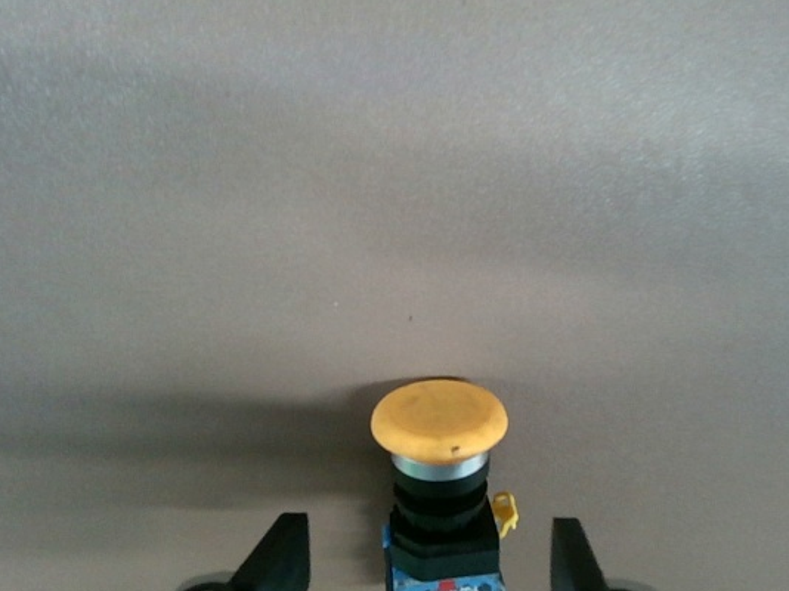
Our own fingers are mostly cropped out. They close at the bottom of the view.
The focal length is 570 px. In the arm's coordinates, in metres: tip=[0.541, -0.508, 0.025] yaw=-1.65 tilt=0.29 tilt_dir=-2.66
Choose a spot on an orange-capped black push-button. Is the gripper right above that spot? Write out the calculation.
Orange-capped black push-button: pixel (441, 495)
Where the gripper would land: (429, 560)
Offset right in the image ≈ 0.003 m
Offset up in the image ≈ 0.021 m
Image right, in the arm's axes = (cos(yaw), sin(yaw)) = (cos(-1.65), sin(-1.65)) = (-0.079, -0.997)
Image up, in the arm's axes = (-sin(yaw), cos(yaw)) = (0.997, -0.079)
Move = offset right × image right + offset up × image up = 0.003 × (-0.079, -0.997) + 0.021 × (0.997, -0.079) = (0.021, -0.005) m
Goal = tip + move = (0.541, -0.508) + (0.021, -0.005) = (0.562, -0.513) m
Distance to move = √(0.021² + (-0.005)²) = 0.022 m
Lined up (within 0.02 m)? 0.022 ≥ 0.02, so no
